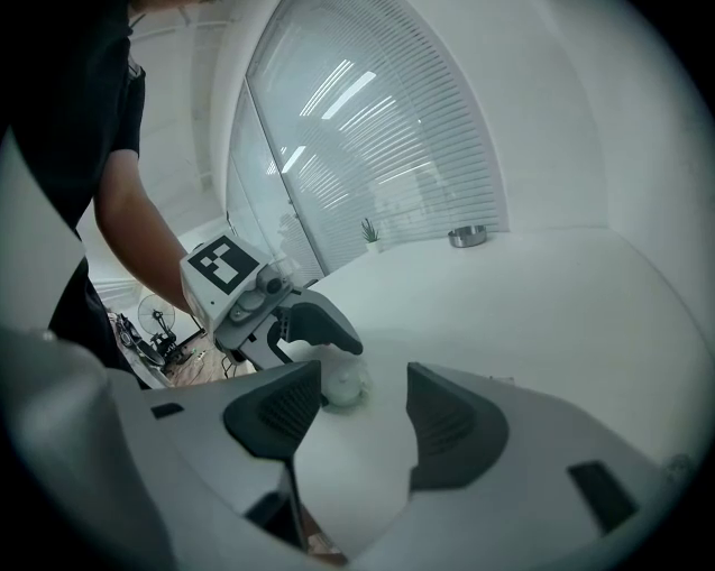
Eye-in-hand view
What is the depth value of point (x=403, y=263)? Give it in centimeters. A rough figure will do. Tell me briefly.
Seen from the camera, point (x=403, y=263) lies at a depth of 46cm.
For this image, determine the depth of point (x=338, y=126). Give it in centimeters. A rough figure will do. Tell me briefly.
Measured from the camera, point (x=338, y=126) is 55cm away.
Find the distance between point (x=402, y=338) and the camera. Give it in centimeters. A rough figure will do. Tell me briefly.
The z-distance from the camera to point (x=402, y=338) is 21cm.
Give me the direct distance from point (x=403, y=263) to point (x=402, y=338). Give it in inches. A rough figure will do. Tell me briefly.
The distance from point (x=403, y=263) to point (x=402, y=338) is 11in.
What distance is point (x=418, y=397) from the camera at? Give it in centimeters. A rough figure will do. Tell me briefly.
In camera coordinates, point (x=418, y=397) has a depth of 8cm.
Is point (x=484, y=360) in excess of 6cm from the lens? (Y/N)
Y
